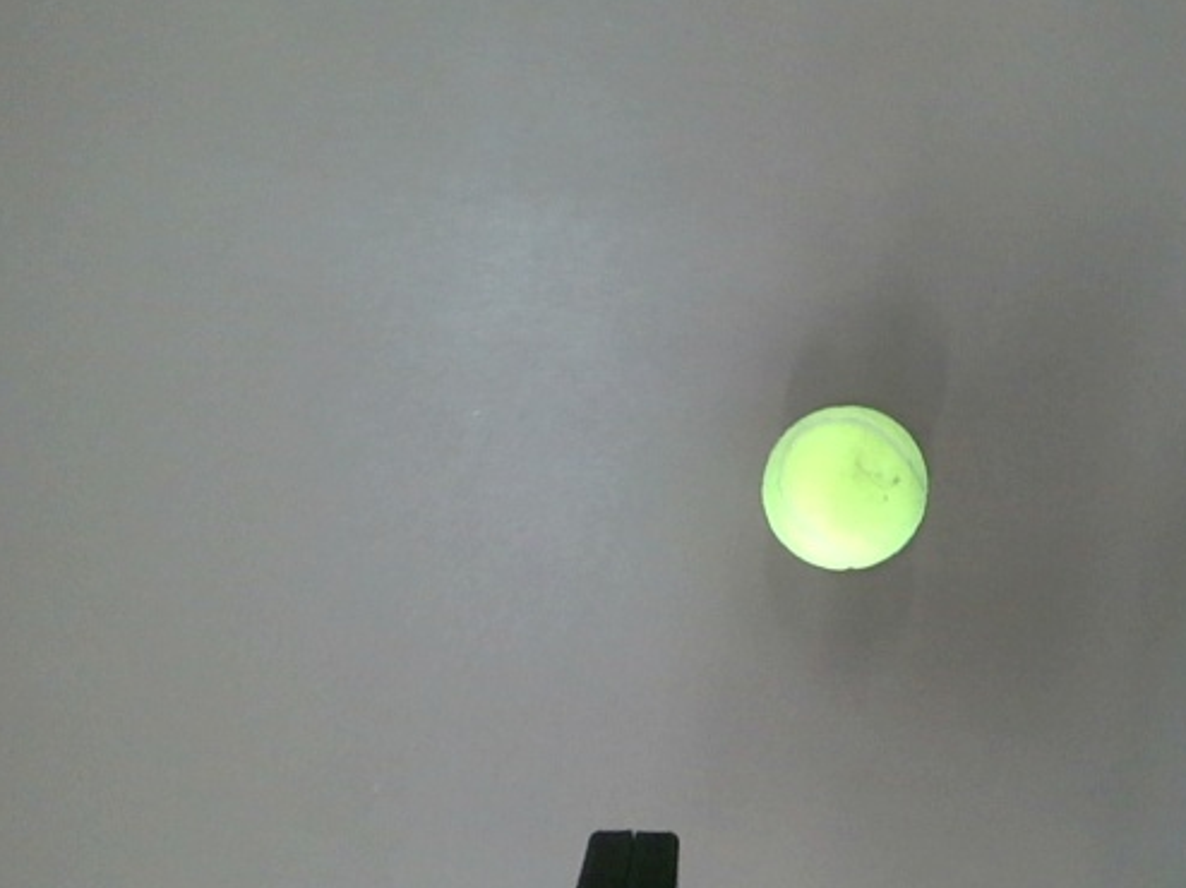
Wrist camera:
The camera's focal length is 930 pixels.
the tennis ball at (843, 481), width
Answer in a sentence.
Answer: Width-wise, the tennis ball at (843, 481) comes in at 0.062 m.
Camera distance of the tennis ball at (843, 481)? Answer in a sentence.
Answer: The tennis ball at (843, 481) appears at a camera distance of 0.354 m.
